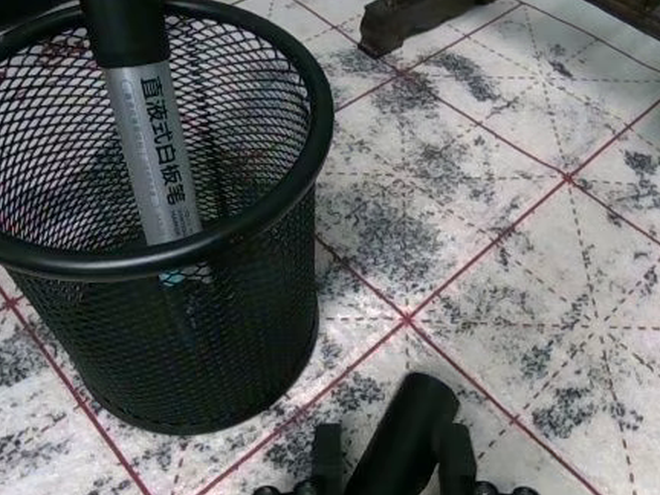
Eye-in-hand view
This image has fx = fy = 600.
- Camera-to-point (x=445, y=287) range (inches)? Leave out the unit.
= 8.7
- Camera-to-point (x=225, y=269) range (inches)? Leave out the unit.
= 5.0
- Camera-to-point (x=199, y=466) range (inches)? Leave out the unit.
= 7.2
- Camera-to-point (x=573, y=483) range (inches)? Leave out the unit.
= 7.1
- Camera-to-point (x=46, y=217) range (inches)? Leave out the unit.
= 7.4
